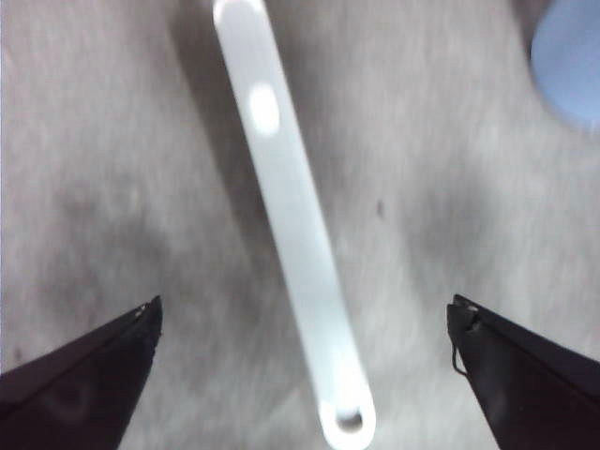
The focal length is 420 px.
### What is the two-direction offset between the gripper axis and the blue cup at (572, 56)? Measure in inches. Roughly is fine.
Right 4 in / up 3 in

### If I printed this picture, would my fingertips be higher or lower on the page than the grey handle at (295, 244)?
Lower

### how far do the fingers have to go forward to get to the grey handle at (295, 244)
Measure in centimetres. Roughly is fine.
2 cm

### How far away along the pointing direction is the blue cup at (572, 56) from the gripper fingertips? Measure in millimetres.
42 mm

